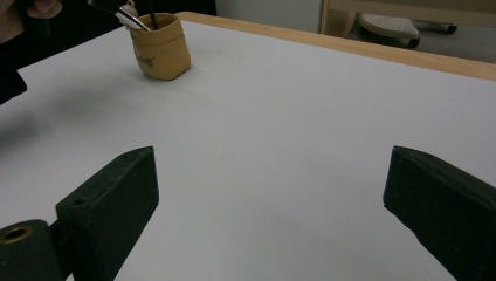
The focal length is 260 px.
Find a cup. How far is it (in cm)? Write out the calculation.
Position in the image: (159, 43)
Opposite edges: (134, 53), (185, 40)
Size in the image = √((185 - 134)² + (53 - 40)²) = 53 px
Real size ≈ 7.8 cm
Distance from the camera = focal length · real size / size in the image = 260 · 7.8 / 53 = 38.3 cm
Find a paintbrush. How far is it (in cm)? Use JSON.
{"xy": [133, 21], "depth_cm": 34.3}
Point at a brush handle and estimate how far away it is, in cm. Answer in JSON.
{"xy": [36, 26], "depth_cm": 30.8}
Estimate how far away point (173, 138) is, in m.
0.295
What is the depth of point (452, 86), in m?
0.319
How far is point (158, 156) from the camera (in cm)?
27.6
